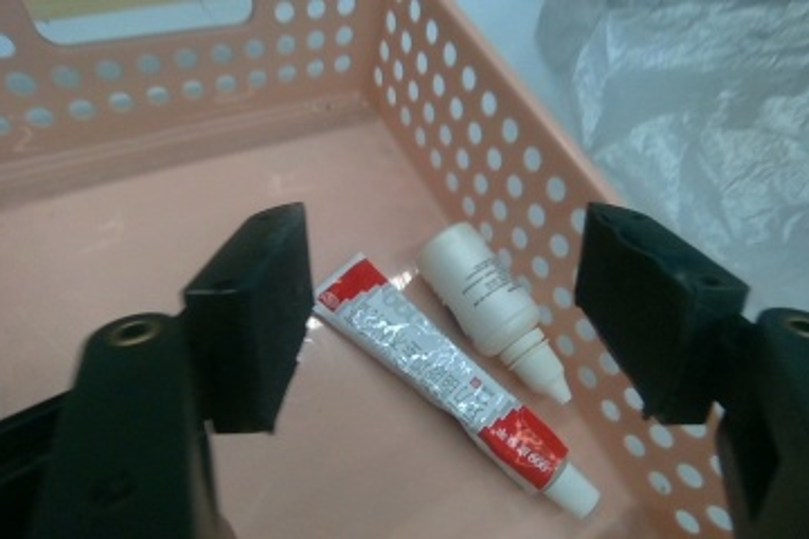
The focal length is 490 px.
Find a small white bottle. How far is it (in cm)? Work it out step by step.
Pixel: (495, 308)
Endpoints: (439, 237), (564, 404)
Span in pixels = sqrt((564 - 439)^2 + (404 - 237)^2) = 209 px
True span ≈ 8.2 cm
Depth = focal length * true span / span in pixels = 490 * 8.2 / 209 = 19.2 cm
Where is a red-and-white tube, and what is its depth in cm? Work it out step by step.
Pixel: (362, 304)
Endpoints: (332, 276), (587, 513)
Span in pixels = sqrt((587 - 332)^2 + (513 - 276)^2) = 348 px
True span ≈ 13.2 cm
Depth = focal length * true span / span in pixels = 490 * 13.2 / 348 = 18.6 cm
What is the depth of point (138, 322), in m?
0.074
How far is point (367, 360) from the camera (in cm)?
19.7
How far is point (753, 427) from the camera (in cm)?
7.0
